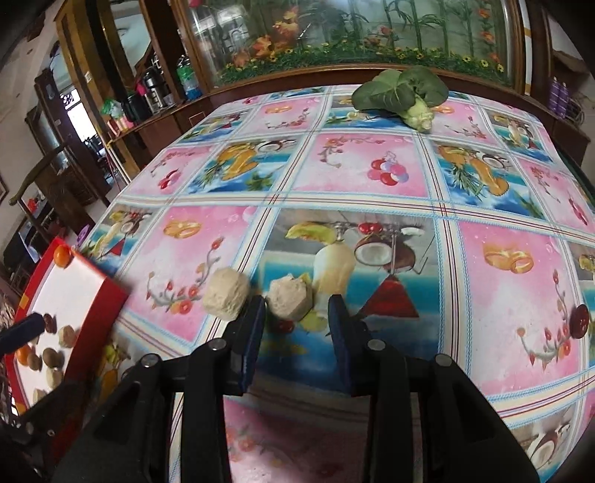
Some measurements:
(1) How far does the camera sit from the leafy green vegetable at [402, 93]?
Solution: 8.7 inches
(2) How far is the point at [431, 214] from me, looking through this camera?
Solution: 6.0 inches
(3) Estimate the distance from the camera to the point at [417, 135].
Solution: 9.3 inches
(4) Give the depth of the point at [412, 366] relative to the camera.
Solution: 2.7 inches
